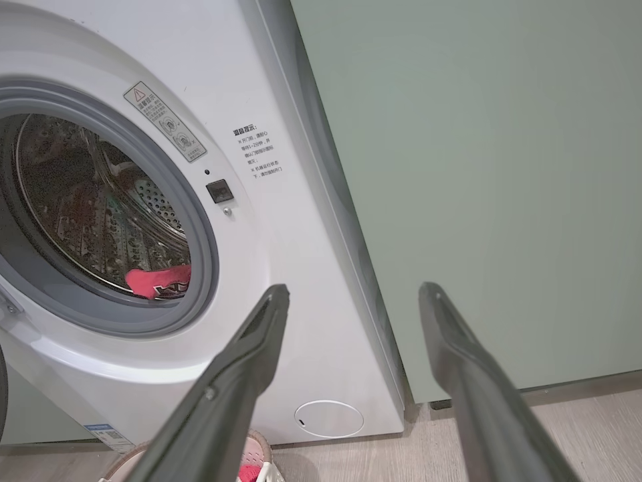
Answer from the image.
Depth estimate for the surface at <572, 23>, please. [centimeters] 25.7 cm
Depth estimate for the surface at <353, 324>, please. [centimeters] 42.1 cm
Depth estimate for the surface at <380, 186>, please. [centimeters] 34.4 cm
